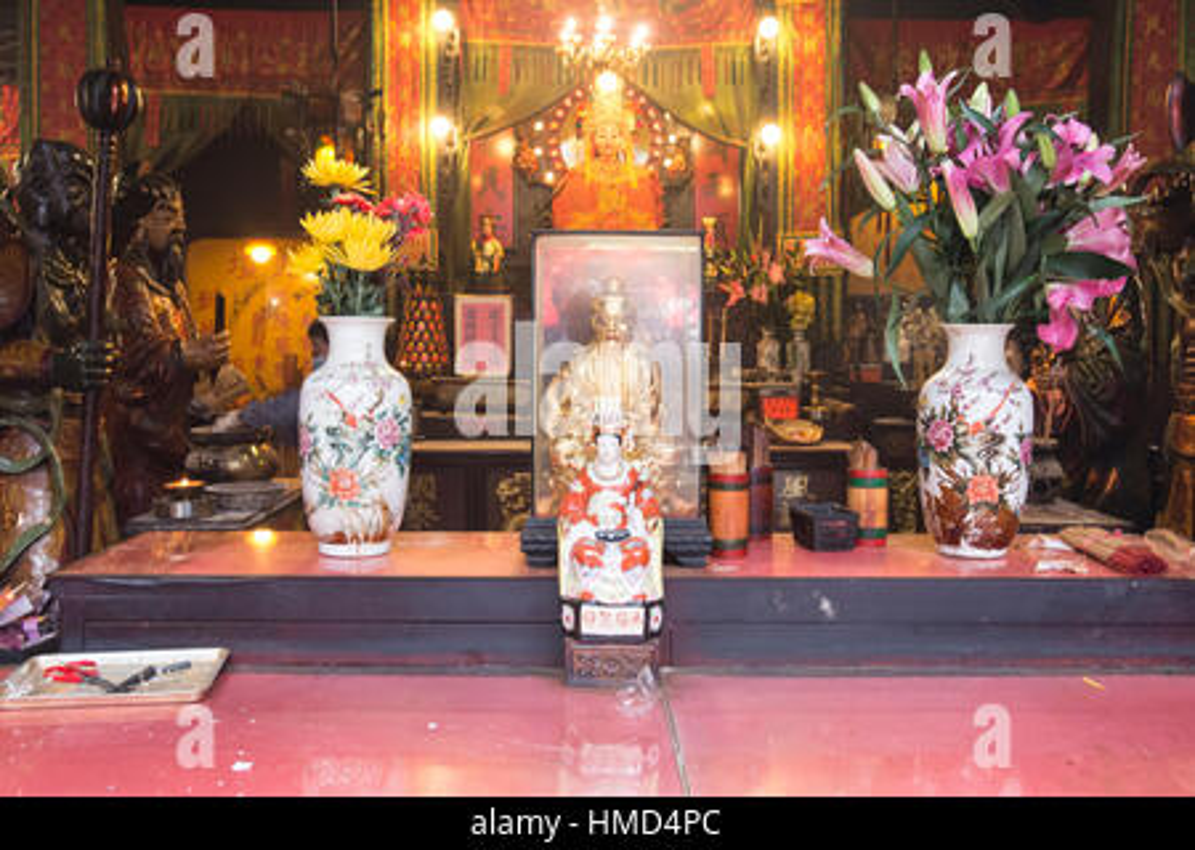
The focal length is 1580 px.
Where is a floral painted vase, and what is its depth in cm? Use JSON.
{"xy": [354, 442], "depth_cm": 244.3}
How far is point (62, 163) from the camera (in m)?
3.422
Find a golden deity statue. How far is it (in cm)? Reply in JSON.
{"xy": [604, 391], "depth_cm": 242.7}
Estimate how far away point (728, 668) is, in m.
2.329
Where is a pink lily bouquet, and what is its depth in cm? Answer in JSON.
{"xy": [994, 211], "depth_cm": 235.3}
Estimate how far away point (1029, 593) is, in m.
2.343
